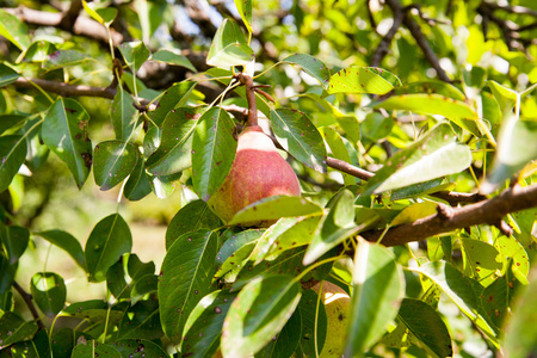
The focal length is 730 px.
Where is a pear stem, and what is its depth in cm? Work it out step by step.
Pixel: (250, 98)
Edges: (245, 74), (254, 124)
Size in the image = √((254 − 245)² + (124 − 74)²) = 51 px
Actual size ≈ 3.6 cm
Distance from the camera = focal length × actual size ÷ size in the image = 730 × 3.6 ÷ 51 = 51.5 cm
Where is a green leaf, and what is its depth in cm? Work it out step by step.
Pixel: (185, 278)
Edges: (167, 335), (202, 229)
Size in the image = √((202 − 167)² + (335 − 229)²) = 112 px
Actual size ≈ 7.0 cm
Distance from the camera = focal length × actual size ÷ size in the image = 730 × 7.0 ÷ 112 = 45.6 cm
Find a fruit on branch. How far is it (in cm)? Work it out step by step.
Pixel: (253, 176)
Edges: (222, 218), (275, 146)
Size in the image = √((275 − 222)² + (218 − 146)²) = 89 px
Actual size ≈ 5.8 cm
Distance from the camera = focal length × actual size ÷ size in the image = 730 × 5.8 ÷ 89 = 47.6 cm
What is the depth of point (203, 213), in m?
0.531
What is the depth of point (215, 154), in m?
0.459
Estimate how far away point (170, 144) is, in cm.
48.4
